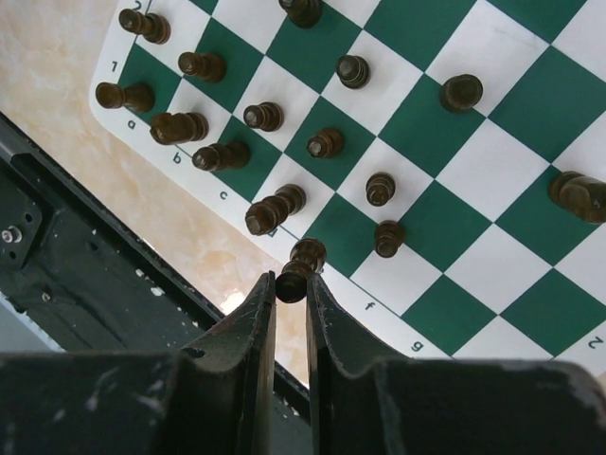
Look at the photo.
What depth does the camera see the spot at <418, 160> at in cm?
About 19.0 cm

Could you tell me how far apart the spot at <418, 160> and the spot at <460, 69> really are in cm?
About 4.6 cm

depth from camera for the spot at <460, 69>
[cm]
About 17.3 cm

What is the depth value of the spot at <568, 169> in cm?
About 17.2 cm

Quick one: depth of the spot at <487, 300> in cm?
About 20.0 cm

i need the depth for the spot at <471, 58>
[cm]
About 17.0 cm

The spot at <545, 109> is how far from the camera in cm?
About 16.7 cm

